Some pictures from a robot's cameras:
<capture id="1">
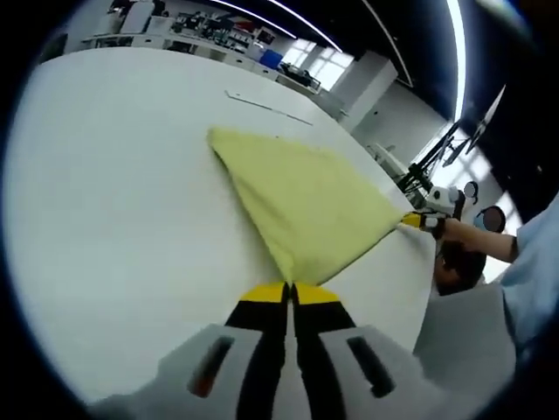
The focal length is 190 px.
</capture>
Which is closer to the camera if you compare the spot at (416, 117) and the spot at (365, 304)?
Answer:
The spot at (365, 304).
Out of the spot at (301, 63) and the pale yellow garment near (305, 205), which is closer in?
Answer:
The pale yellow garment near (305, 205).
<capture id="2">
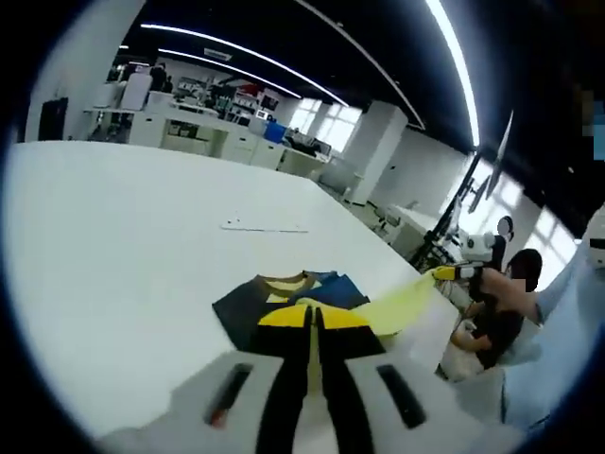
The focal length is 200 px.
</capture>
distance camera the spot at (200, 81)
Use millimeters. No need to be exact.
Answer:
4162 mm.
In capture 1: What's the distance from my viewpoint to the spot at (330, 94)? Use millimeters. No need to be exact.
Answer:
2513 mm.
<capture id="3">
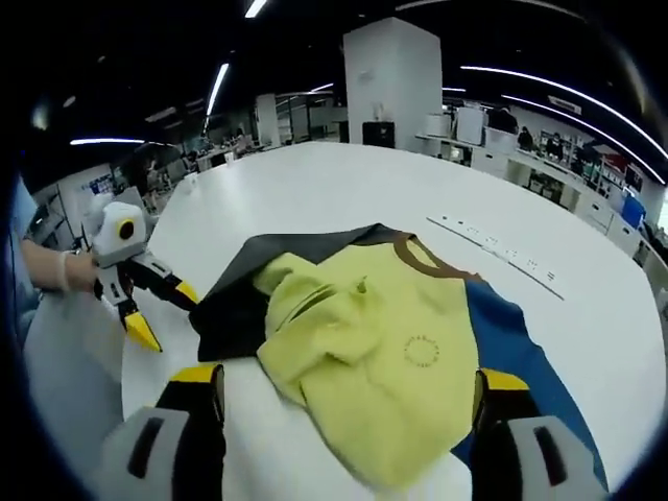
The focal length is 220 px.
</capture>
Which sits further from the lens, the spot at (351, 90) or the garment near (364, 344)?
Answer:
The spot at (351, 90).
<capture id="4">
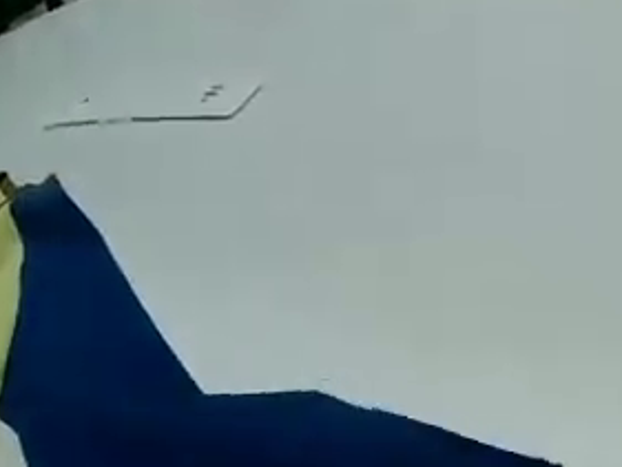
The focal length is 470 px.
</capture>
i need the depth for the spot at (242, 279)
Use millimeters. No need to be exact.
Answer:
241 mm.
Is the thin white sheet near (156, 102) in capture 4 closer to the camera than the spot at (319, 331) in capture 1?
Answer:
No.
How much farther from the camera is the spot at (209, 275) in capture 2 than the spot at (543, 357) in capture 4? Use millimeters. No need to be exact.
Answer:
160 mm.
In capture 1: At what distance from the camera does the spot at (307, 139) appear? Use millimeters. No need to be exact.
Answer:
409 mm.
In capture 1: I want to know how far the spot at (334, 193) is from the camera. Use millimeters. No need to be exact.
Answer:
267 mm.
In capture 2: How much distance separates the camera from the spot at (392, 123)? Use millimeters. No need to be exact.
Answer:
3715 mm.
